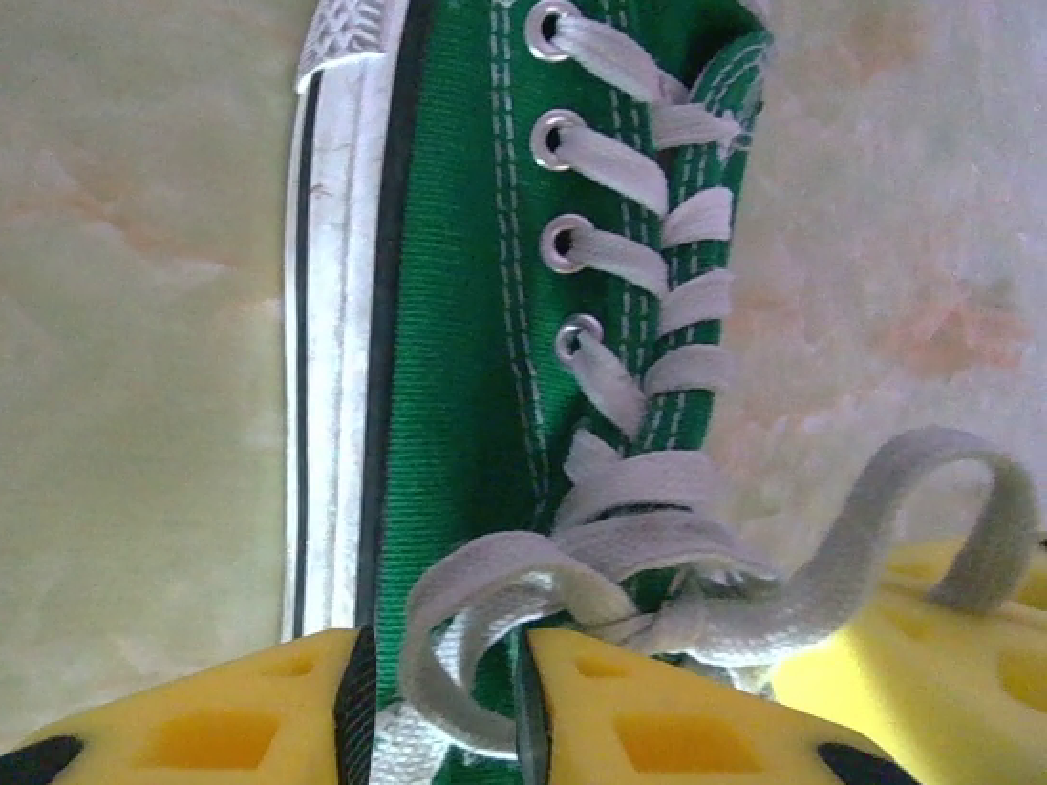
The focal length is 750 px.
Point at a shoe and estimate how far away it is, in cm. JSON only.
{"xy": [528, 107], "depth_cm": 12.1}
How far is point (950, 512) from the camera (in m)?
0.304
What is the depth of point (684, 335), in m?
0.114
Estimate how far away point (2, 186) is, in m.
0.103
